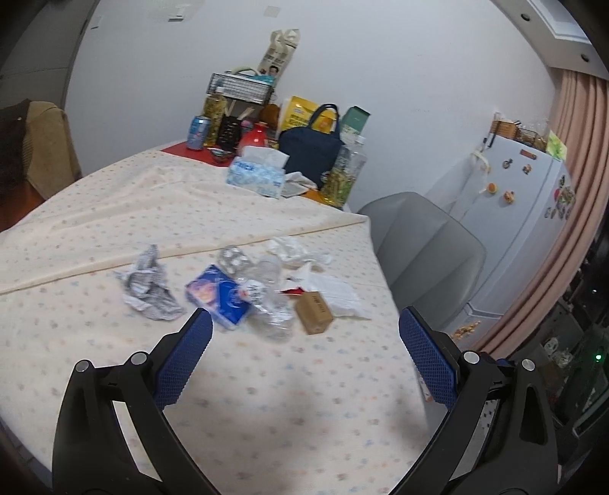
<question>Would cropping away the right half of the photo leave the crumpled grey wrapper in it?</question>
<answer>Yes</answer>
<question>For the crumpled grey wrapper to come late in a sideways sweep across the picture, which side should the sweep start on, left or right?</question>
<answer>Right</answer>
